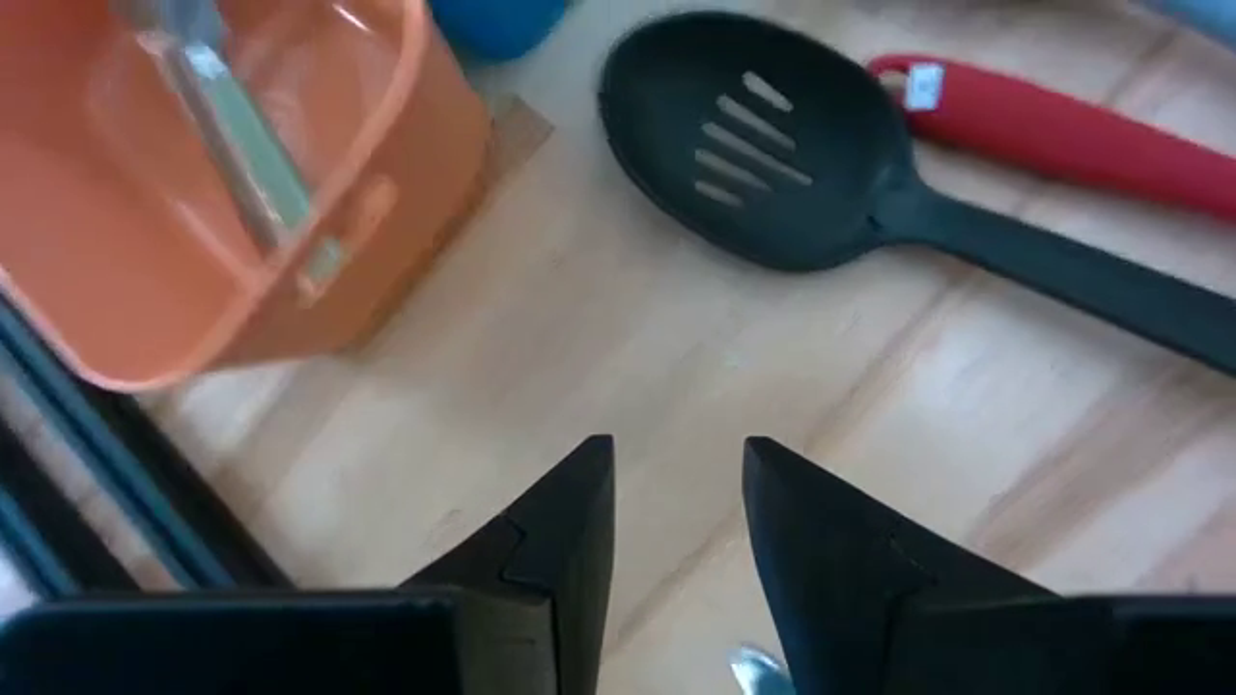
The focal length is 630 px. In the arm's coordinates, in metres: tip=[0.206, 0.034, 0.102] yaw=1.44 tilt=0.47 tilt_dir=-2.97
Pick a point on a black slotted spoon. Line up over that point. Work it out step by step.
Black slotted spoon: at (758, 134)
Going straight down, the gripper lands at: (701, 438)
Gap right in the picture ≈ 0.021 m
Gap up in the picture ≈ 0.101 m
Picture right, in the arm's axes = (cos(yaw), sin(yaw)) = (cos(1.44), sin(1.44)) = (0.130, 0.991)
Picture up, in the arm's axes = (-sin(yaw), cos(yaw)) = (-0.991, 0.130)
Move = gap right × picture right + gap up × picture up = 0.021 × (0.130, 0.991) + 0.101 × (-0.991, 0.130) = (-0.097, 0.034) m
New position = tip + move = (0.206, 0.034) + (-0.097, 0.034) = (0.109, 0.068) m
Distance to move = √((-0.097)² + 0.034²) = 0.103 m
Lined up already (within 0.02 m)? 0.103 ≥ 0.02, so no
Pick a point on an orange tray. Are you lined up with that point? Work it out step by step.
Orange tray: at (161, 302)
Going straight down, the gripper lands at: (701, 438)
Gap right in the picture ≈ -0.184 m
Gap up in the picture ≈ 0.047 m
Picture right, in the arm's axes = (cos(yaw), sin(yaw)) = (cos(1.44), sin(1.44)) = (0.130, 0.991)
Picture up, in the arm's axes = (-sin(yaw), cos(yaw)) = (-0.991, 0.130)
Move = gap right × picture right + gap up × picture up = -0.184 × (0.130, 0.991) + 0.047 × (-0.991, 0.130) = (-0.070, -0.176) m
New position = tip + move = (0.206, 0.034) + (-0.070, -0.176) = (0.136, -0.142) m
Distance to move = √((-0.070)² + (-0.176)²) = 0.189 m
Lined up (within 0.02 m)? 0.189 ≥ 0.02, so no
